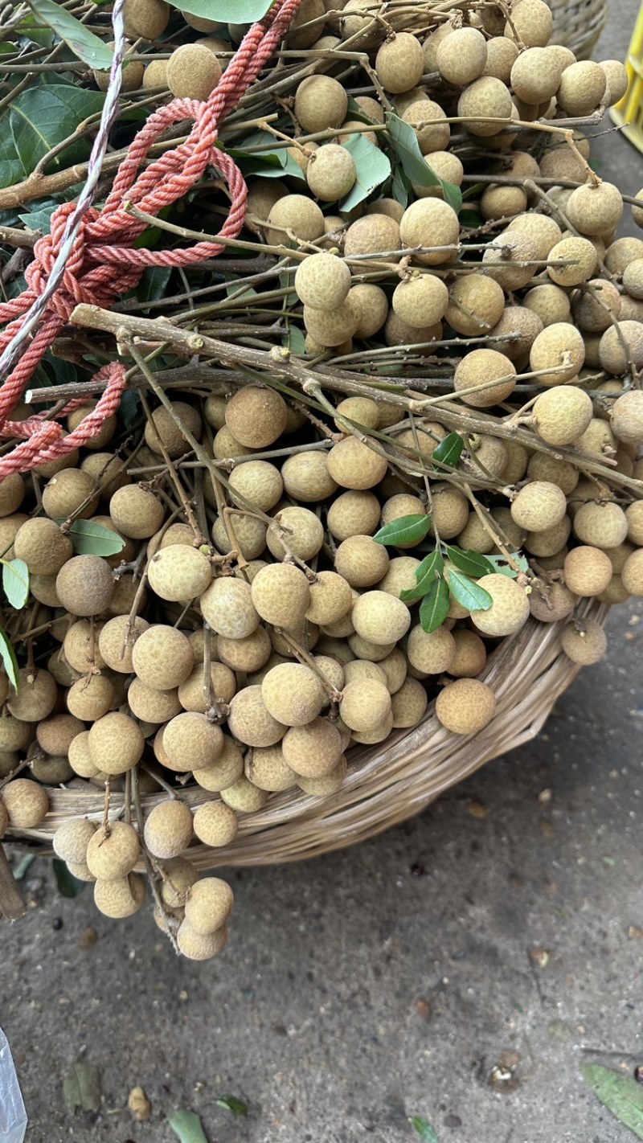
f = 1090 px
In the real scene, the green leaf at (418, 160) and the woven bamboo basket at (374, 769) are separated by 26.2 centimetres, point to point.
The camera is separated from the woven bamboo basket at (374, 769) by 48.5 centimetres.
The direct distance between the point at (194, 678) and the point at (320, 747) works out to 6.3 centimetres.
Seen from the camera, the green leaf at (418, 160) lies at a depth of 45.5 centimetres.
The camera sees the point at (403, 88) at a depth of 49.6 centimetres.
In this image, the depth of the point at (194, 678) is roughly 45.6 centimetres.
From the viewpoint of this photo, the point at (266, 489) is 45.8 centimetres away.
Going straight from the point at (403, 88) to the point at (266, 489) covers 19.9 centimetres.
